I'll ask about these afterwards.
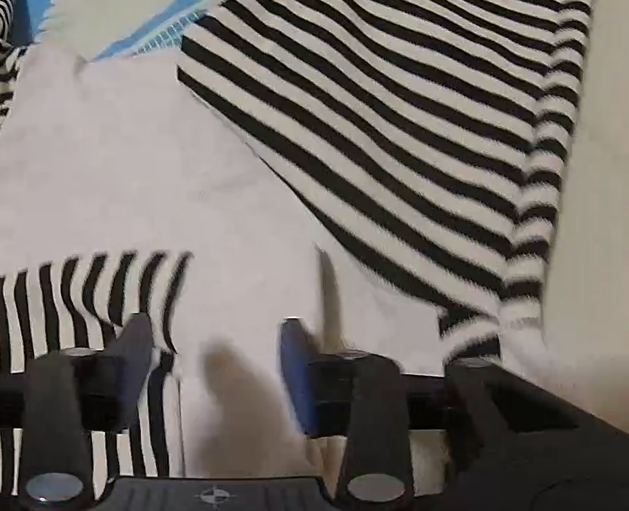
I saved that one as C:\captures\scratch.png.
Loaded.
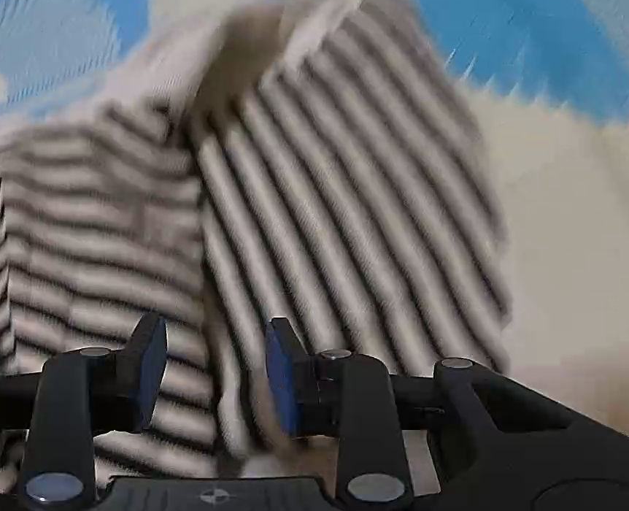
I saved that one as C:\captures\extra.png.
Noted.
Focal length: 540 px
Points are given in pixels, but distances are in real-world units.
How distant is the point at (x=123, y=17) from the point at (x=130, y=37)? About 3 cm
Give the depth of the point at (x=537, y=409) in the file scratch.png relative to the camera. About 8 cm
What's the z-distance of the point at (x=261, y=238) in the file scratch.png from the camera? About 23 cm
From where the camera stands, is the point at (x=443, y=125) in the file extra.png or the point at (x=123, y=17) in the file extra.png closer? The point at (x=443, y=125) in the file extra.png
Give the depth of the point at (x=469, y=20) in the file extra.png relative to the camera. About 29 cm
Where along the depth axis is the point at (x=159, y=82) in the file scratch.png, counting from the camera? About 29 cm
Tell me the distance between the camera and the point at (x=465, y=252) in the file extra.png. About 24 cm
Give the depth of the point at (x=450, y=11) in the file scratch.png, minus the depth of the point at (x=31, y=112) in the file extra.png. -9 cm
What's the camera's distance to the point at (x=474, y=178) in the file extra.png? About 25 cm
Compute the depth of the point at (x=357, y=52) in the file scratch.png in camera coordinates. About 25 cm
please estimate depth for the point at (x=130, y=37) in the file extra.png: About 35 cm
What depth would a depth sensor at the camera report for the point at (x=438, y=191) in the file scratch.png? About 22 cm
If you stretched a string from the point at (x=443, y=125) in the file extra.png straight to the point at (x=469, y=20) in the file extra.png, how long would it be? About 9 cm
